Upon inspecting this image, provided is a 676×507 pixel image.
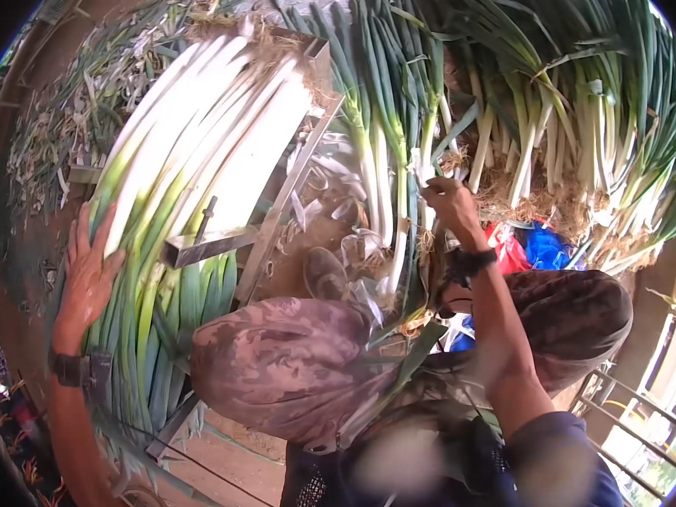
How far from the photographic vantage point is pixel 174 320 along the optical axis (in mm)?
298

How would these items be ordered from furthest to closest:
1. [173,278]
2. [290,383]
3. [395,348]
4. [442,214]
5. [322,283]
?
[395,348]
[322,283]
[442,214]
[173,278]
[290,383]

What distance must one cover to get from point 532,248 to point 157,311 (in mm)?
897

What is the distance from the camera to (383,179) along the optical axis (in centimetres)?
61.6

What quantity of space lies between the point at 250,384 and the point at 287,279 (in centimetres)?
49.0

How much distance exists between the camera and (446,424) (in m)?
0.316

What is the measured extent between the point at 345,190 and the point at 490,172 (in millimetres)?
407

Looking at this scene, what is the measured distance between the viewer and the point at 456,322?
2.238 feet

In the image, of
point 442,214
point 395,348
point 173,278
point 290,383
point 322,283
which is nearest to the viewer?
point 290,383

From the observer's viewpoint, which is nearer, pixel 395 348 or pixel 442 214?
pixel 442 214

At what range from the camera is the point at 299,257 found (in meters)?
0.686

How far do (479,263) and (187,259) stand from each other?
1.234 feet

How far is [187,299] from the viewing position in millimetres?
301

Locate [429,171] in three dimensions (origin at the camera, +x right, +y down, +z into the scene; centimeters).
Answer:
(23.3, -21.0, 61.4)

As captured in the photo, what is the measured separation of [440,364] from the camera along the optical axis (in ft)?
1.271

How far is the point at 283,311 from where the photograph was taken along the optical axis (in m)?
0.339

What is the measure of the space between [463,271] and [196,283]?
0.400 meters

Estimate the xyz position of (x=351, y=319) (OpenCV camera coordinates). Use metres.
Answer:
(0.025, 0.123, 0.476)

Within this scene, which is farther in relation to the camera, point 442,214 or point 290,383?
point 442,214

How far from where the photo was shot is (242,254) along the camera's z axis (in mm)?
520

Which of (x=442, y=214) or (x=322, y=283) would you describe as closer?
(x=442, y=214)

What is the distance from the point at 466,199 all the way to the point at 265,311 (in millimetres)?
339

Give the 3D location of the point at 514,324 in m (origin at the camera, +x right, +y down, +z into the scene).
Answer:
(0.244, 0.098, 0.292)
